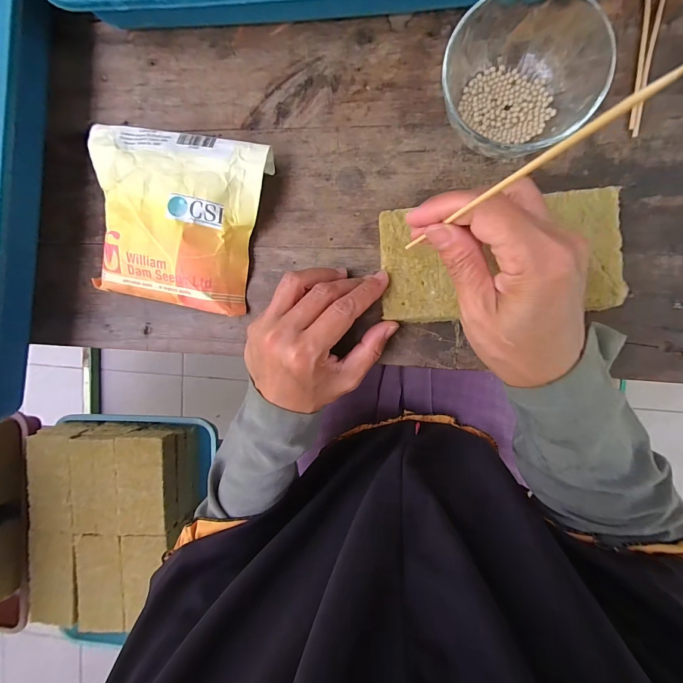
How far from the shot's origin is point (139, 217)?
0.23 m

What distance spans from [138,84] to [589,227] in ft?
1.15

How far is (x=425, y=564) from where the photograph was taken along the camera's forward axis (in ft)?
0.72

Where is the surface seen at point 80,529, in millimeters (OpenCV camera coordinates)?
(-415, 298, 525)

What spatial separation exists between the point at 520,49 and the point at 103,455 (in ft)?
2.21

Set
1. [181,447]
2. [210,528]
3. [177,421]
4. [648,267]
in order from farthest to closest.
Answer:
1. [177,421]
2. [181,447]
3. [210,528]
4. [648,267]

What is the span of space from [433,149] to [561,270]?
146 mm

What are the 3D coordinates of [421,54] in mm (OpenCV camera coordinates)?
(57, -207, 238)

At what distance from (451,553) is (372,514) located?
0.06 meters

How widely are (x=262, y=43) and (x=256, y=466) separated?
0.32m

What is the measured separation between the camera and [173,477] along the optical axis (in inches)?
20.99

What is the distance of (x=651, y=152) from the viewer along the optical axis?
22.0cm

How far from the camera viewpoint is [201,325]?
0.27 metres

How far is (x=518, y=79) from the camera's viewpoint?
221 millimetres

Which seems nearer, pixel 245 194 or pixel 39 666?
pixel 245 194

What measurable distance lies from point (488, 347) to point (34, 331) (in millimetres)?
358

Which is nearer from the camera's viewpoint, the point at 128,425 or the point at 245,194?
the point at 245,194

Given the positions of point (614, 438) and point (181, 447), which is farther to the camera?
point (181, 447)

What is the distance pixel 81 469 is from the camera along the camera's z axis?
51.7 cm

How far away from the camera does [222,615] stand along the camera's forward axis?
0.22 m

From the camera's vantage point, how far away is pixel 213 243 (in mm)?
239

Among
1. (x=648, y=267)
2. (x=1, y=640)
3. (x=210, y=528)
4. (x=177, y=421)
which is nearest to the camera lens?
(x=648, y=267)

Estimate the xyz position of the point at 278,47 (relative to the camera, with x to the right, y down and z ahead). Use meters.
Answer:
(-0.048, -0.222, 0.250)
